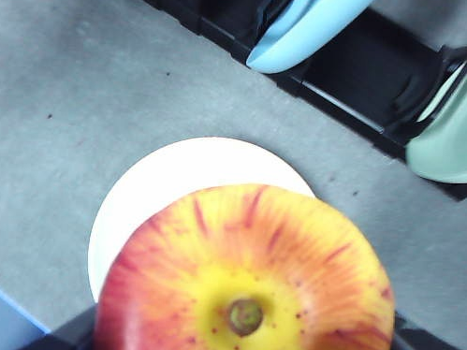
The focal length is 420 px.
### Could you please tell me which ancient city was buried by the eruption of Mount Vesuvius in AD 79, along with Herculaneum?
Pompeii

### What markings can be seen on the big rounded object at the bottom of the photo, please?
Red streaks and small dark specks

### The red apple located at x=244, y=314, left or right of the fingertips, and how much (centimeters)? Count right as positive.
+0.1

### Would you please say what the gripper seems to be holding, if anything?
The gripper seems to be holding an apple.

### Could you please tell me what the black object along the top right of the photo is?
It looks like a black rack with dishes standing in it.

